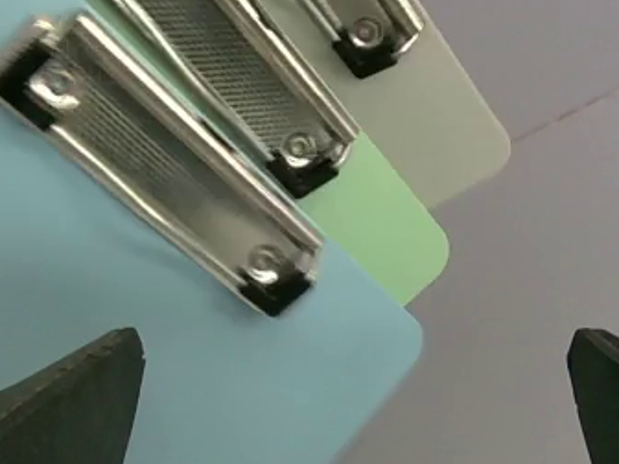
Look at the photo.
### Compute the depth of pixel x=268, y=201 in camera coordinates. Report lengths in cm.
Its depth is about 18.2 cm.

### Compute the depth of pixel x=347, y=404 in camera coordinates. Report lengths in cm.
Its depth is about 22.1 cm.

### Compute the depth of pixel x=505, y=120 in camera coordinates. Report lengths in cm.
Its depth is about 39.2 cm.

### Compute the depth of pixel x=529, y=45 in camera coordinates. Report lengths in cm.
Its depth is about 35.3 cm.

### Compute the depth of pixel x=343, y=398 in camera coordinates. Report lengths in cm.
Its depth is about 21.9 cm.

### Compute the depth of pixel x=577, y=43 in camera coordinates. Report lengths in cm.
Its depth is about 35.5 cm.

